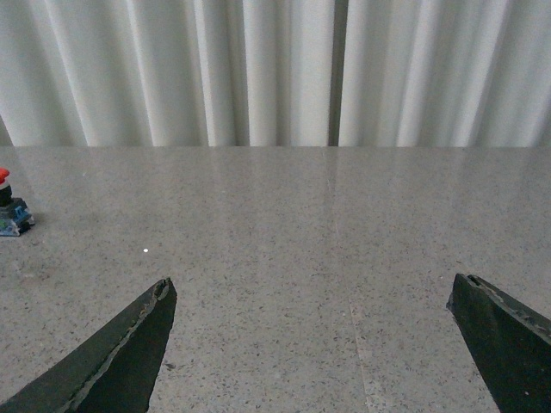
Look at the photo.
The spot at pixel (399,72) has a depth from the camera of 62 cm.
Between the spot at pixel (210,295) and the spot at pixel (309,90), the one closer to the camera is the spot at pixel (210,295).
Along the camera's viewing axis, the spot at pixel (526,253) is 37 cm out.
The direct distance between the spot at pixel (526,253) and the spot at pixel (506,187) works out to 18 cm.
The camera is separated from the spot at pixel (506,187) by 51 cm.
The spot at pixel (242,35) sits 61 cm from the camera.
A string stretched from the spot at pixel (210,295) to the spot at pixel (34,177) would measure 43 cm.
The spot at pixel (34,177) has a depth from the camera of 56 cm.
